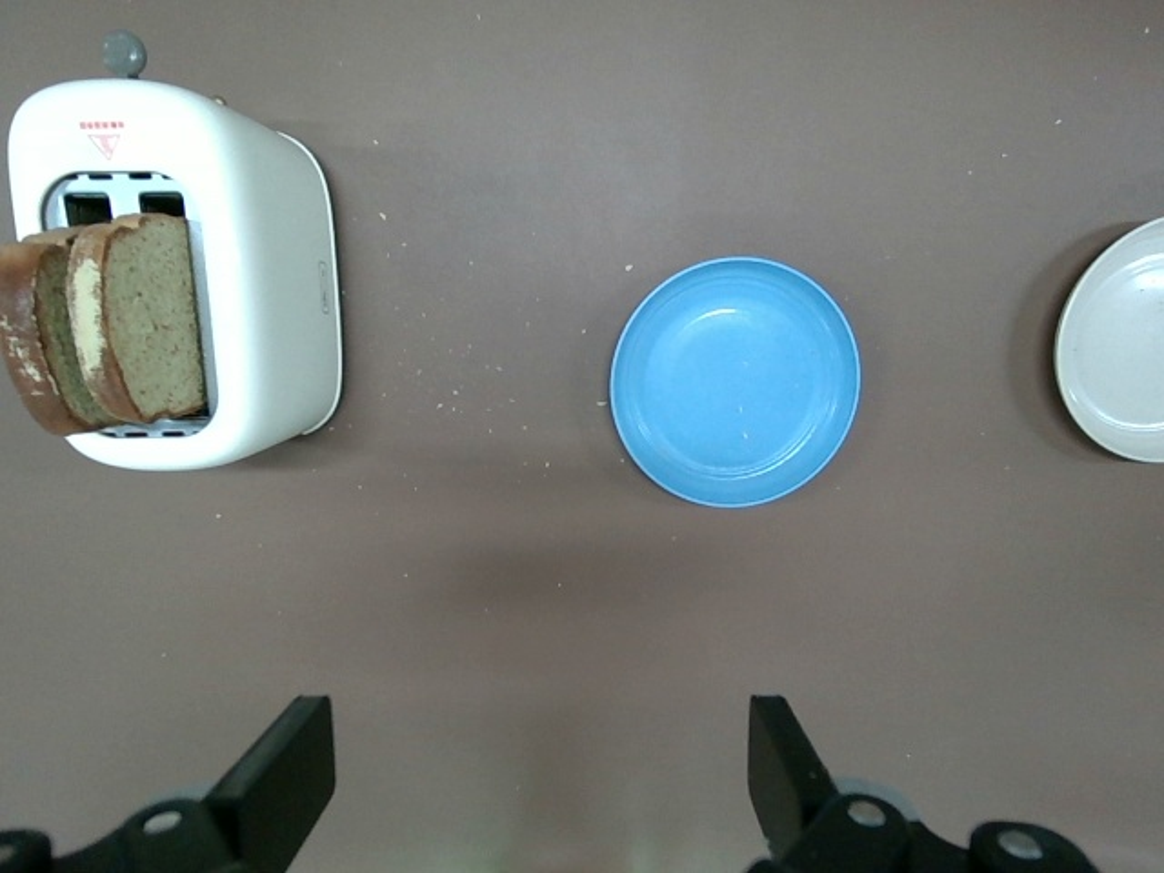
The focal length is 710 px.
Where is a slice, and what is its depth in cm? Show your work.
Position in the image: (131, 277)
Edges: (121, 216), (148, 420)
Size in the image = sqrt((148 - 121)**2 + (420 - 216)**2) = 206 px
Actual size ~ 10.4 cm
Distance = focal length * actual size / size in the image = 710 * 10.4 / 206 = 35.8 cm
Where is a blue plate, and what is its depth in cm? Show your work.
Position in the image: (737, 364)
Edges: (612, 382), (859, 382)
Size in the image = 859 - 612 = 247 px
Actual size ~ 19.7 cm
Distance = focal length * actual size / size in the image = 710 * 19.7 / 247 = 56.6 cm
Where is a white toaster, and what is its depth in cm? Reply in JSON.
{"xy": [102, 150], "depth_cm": 38.4}
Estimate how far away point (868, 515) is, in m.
0.603
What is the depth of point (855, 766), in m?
0.652
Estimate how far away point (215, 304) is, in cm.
40.3
